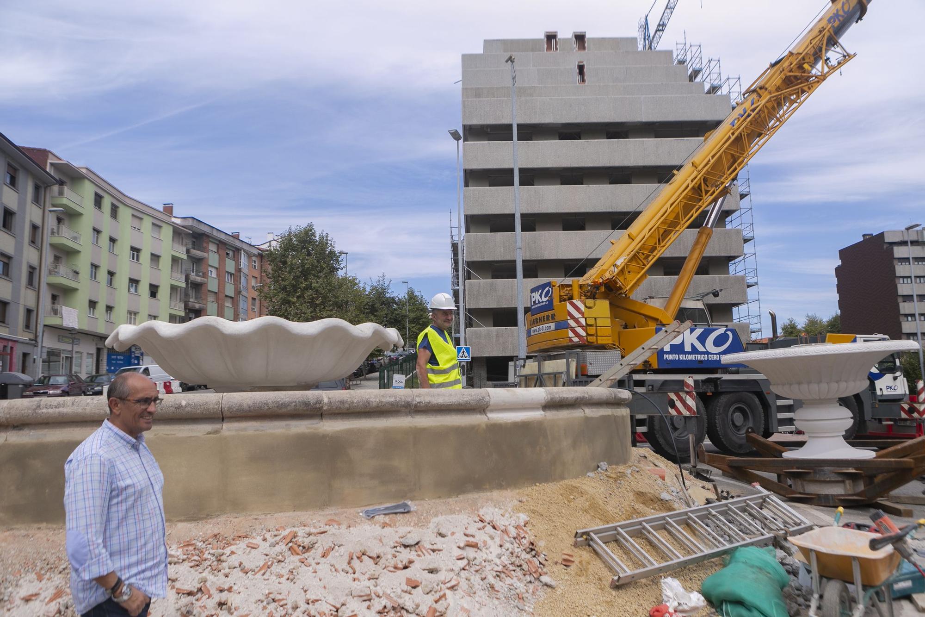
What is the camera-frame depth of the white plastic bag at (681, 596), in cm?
420.7
